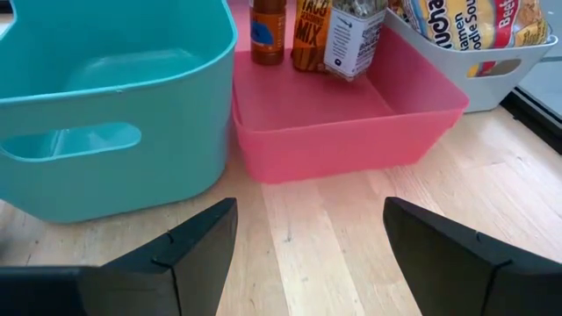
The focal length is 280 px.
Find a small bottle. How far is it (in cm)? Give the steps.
Pixel: (270, 57)
Edges: (251, 32), (284, 32)
Span in pixels = 284 − 251 = 33 px
True span ≈ 4.0 cm
Depth = focal length × true span ÷ span in pixels = 280 × 4.0 ÷ 33 = 33.9 cm
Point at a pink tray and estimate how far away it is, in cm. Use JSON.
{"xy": [325, 126], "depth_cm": 19.4}
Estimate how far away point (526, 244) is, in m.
0.21
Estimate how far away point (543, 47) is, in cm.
26.1
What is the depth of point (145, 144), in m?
0.16
